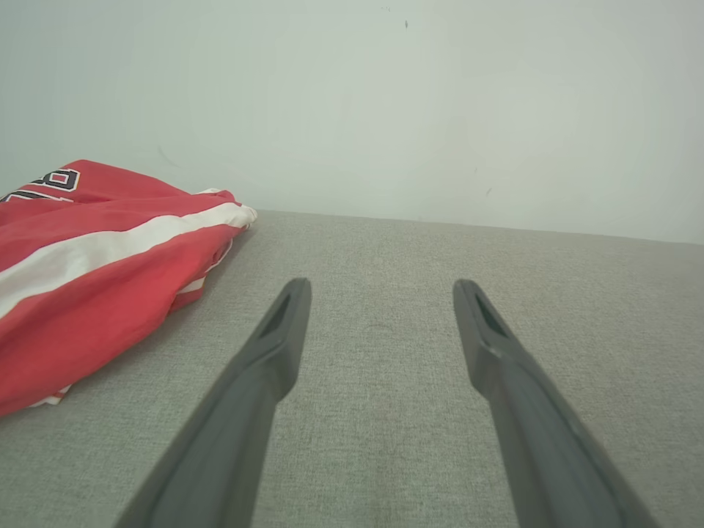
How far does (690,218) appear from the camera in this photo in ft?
2.11

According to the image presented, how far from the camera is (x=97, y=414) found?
0.21 metres

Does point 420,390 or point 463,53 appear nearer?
point 420,390

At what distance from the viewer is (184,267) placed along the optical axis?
0.870ft

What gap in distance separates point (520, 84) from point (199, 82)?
1.691 ft

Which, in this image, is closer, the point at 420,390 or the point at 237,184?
the point at 420,390

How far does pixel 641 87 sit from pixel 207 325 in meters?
0.73

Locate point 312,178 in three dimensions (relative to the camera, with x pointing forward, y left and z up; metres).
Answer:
(0.647, 0.069, 0.154)

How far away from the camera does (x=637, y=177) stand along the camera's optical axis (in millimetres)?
616

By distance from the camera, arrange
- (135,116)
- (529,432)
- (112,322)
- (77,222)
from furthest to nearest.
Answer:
1. (135,116)
2. (77,222)
3. (112,322)
4. (529,432)

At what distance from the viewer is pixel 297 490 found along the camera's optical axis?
0.18m

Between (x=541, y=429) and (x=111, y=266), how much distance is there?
26.6cm

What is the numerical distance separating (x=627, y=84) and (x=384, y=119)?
40.1cm

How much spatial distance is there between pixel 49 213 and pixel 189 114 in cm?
38.7

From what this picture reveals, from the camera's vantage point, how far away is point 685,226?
652 millimetres

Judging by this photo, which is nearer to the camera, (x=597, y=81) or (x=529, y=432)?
(x=529, y=432)

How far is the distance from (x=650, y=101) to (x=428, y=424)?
68.3cm

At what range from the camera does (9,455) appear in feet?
0.62

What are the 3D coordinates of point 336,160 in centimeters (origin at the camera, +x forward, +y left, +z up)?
(63.0, 2.6, 18.1)

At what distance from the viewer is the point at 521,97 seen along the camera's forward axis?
57.0 centimetres

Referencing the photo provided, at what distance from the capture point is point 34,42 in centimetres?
56.4

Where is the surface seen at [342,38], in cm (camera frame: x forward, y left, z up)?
(54.7, 1.4, 34.4)

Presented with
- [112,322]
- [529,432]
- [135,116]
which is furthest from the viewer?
[135,116]
